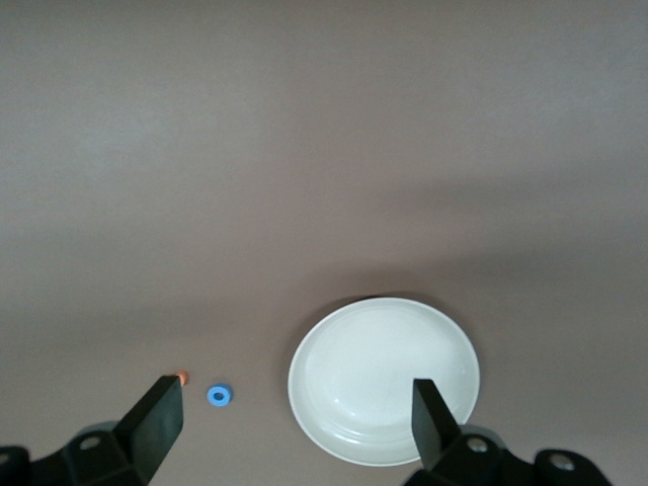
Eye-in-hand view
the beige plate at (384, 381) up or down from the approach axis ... down
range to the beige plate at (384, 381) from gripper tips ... 29 cm
